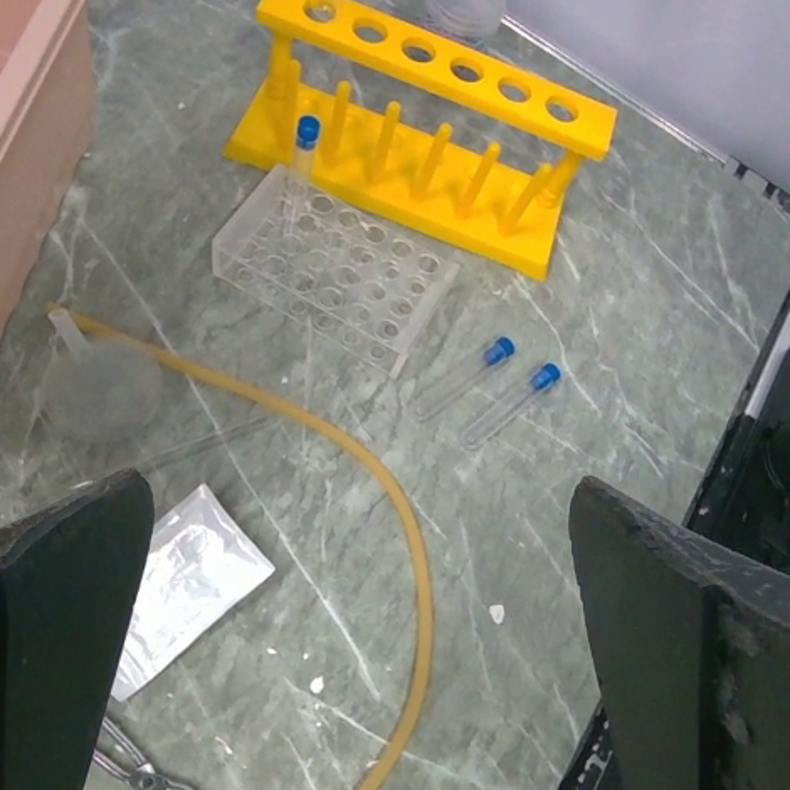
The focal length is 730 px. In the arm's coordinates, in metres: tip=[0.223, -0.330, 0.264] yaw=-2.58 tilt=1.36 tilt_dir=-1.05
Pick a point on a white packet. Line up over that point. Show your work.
White packet: pixel (204, 570)
Going straight down, the gripper lands at: (270, 653)
Error right in the image: about -0.037 m
Error up in the image: about 0.036 m
Image right, in the arm's axes = (cos(yaw), sin(yaw)) = (cos(-2.58), sin(-2.58)) = (-0.846, -0.533)
Image up, in the arm's axes = (-sin(yaw), cos(yaw)) = (0.533, -0.846)
Move = error right * image right + error up * image up = -0.037 * (-0.846, -0.533) + 0.036 * (0.533, -0.846) = (0.050, -0.011) m
Target = tip + move = (0.223, -0.330) + (0.050, -0.011) = (0.273, -0.341) m
Distance to move = sqrt(0.050^2 + (-0.011)^2) = 0.051 m
Lined up before moving (within 0.02 m)? 0.051 >= 0.02, so no
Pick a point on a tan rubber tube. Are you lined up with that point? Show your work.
Tan rubber tube: pixel (422, 626)
Going straight down, the gripper lands at: (270, 653)
Error right in the image: about 0.079 m
Error up in the image: about 0.017 m
Image right, in the arm's axes = (cos(yaw), sin(yaw)) = (cos(-2.58), sin(-2.58)) = (-0.846, -0.533)
Image up, in the arm's axes = (-sin(yaw), cos(yaw)) = (0.533, -0.846)
Move = error right * image right + error up * image up = 0.079 * (-0.846, -0.533) + 0.017 * (0.533, -0.846) = (-0.058, -0.056) m
Target = tip + move = (0.223, -0.330) + (-0.058, -0.056) = (0.165, -0.386) m
Distance to move = sqrt((-0.058)^2 + (-0.056)^2) = 0.081 m
Lined up (within 0.02 m)? 0.081 >= 0.02, so no
